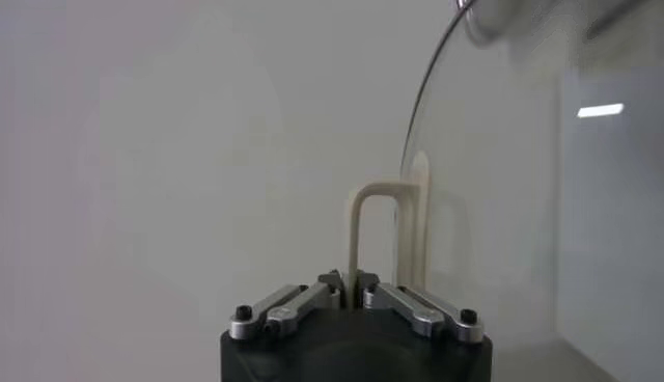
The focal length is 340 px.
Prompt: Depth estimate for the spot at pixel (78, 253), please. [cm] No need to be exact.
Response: 64 cm

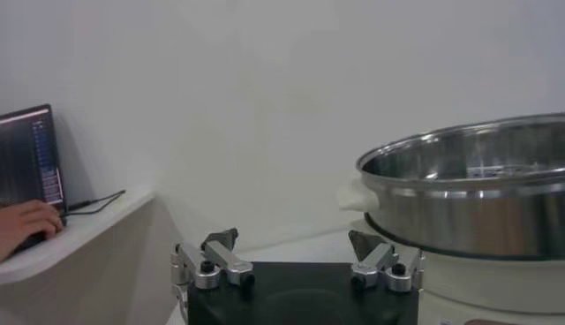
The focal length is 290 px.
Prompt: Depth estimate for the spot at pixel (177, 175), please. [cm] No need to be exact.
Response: 70 cm

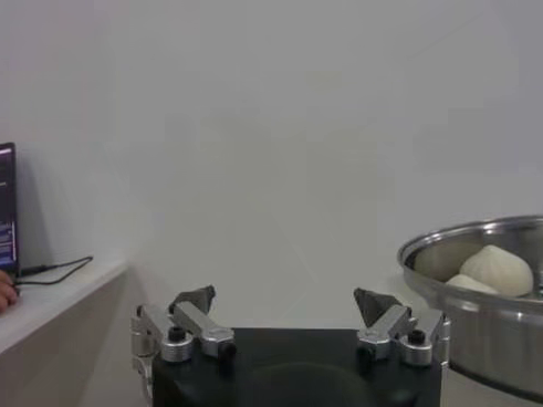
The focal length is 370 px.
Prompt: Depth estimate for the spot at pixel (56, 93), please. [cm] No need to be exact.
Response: 69 cm

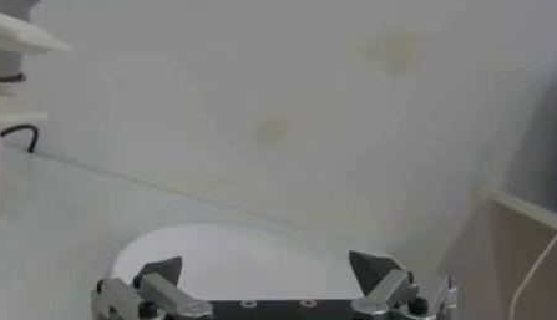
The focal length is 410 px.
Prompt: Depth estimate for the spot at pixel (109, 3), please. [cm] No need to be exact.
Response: 60 cm

